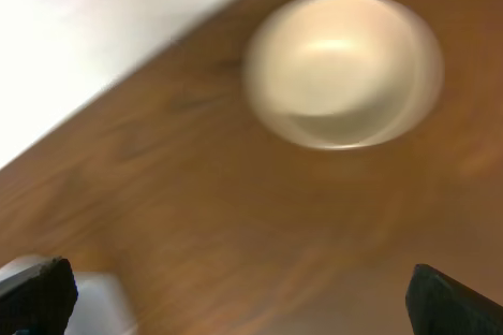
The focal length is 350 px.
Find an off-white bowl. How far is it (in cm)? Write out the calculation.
Position in the image: (342, 74)
Endpoints: (246, 70), (442, 70)
Span in pixels = 442 − 246 = 196 px
True span ≈ 21.8 cm
Depth = focal length × true span ÷ span in pixels = 350 × 21.8 ÷ 196 = 38.9 cm
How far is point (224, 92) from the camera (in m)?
0.420
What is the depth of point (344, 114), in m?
0.385
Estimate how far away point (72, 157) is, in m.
0.438
